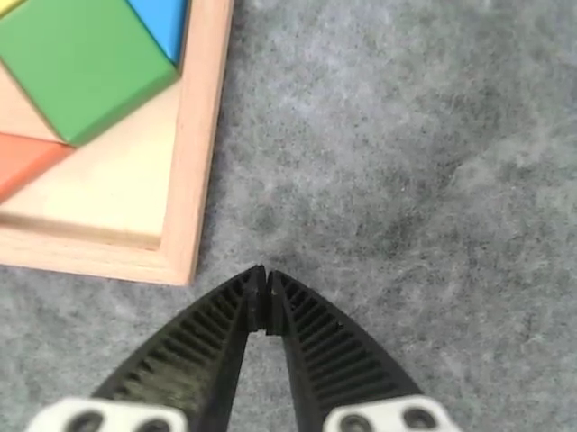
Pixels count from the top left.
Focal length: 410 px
depth of the spot at <182, 228>: 5 in
depth of the spot at <194, 307>: 4 in
depth of the spot at <142, 160>: 5 in
